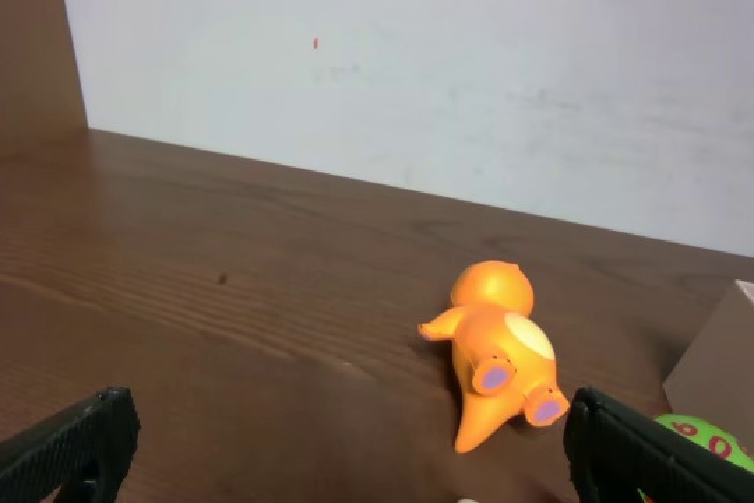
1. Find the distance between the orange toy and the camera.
About 10.7 in
